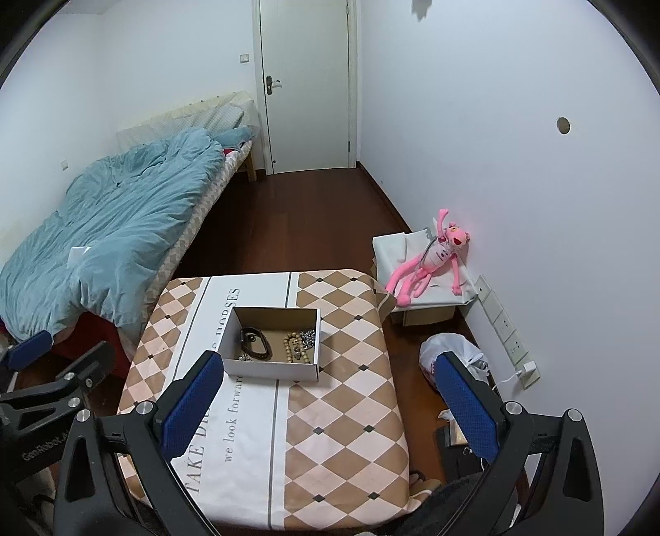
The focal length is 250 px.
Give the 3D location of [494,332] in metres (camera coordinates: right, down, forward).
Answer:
(0.597, 0.186, 0.759)

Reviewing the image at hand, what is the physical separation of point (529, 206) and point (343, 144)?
2.15 metres

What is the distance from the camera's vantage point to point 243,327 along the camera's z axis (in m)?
0.53

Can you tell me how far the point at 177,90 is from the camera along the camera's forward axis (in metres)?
1.59

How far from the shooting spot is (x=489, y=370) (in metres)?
0.78

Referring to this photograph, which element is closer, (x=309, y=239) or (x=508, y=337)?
(x=508, y=337)

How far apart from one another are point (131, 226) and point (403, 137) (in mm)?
1430

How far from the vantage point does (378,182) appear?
77.31 inches

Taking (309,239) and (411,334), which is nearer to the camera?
(411,334)

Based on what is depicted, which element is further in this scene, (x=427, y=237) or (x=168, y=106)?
(x=168, y=106)

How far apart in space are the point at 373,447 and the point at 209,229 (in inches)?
69.51

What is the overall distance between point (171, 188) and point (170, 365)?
77.4 cm

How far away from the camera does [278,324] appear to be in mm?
512

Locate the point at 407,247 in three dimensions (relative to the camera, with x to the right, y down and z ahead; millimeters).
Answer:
(365, -150, 1118)

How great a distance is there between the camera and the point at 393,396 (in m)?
0.42

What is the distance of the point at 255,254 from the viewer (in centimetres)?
146.0

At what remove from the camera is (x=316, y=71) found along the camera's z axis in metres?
1.74

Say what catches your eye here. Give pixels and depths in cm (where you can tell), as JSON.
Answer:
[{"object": "pink plush toy", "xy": [432, 263], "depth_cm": 96.6}, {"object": "black band", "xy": [255, 342]}, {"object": "open white cardboard box", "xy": [272, 367], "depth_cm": 40.6}, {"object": "table", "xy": [350, 412], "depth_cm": 39.6}, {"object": "wooden bead bracelet", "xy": [291, 348]}]
